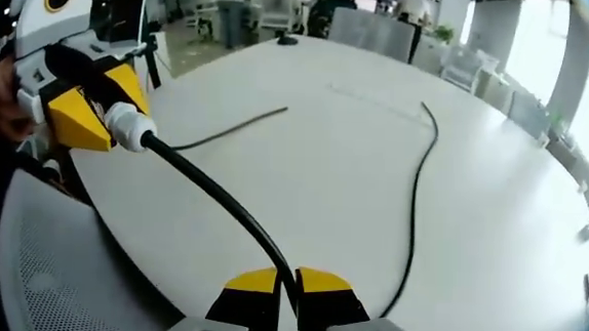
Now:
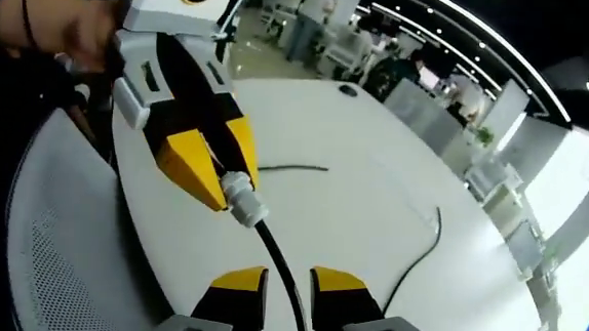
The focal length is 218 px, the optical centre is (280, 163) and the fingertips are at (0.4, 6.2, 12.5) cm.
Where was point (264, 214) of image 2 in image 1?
[147, 126]
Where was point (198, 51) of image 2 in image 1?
[79, 43]
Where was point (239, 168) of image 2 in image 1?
[119, 100]
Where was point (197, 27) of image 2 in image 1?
[72, 25]
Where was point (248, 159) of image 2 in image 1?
[131, 92]
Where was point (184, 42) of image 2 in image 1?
[66, 43]
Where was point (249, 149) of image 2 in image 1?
[131, 84]
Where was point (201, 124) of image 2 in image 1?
[81, 84]
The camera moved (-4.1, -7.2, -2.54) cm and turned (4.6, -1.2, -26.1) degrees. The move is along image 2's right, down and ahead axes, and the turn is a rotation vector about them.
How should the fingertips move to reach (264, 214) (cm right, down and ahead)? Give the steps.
In image 1: (147, 126)
Lens distortion: too large to triangulate
Depth ≈ 11.8 cm
Right of the camera = (x - centre x) * depth / focal length = (264 - 280) * 11.8 / 218 = -0.9 cm
Down from the camera = (y - centre y) * depth / focal length = (214 - 163) * 11.8 / 218 = 2.8 cm
Offset = (right, down, depth) - fingertips = (-0.9, 2.8, 11.8) - (0.4, 6.2, 12.5) = (-1.3, -3.4, -0.7) cm
Between the fingers? no
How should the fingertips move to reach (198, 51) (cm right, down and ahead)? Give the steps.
In image 1: (79, 43)
Lens distortion: too large to triangulate
Depth ≈ 13.9 cm
Right of the camera ≈ -6.1 cm
Down from the camera ≈ -8.4 cm
Offset = (right, down, depth) - fingertips = (-6.1, -8.4, 13.9) - (0.4, 6.2, 12.5) = (-6.5, -14.6, 1.4) cm
Between the fingers? no
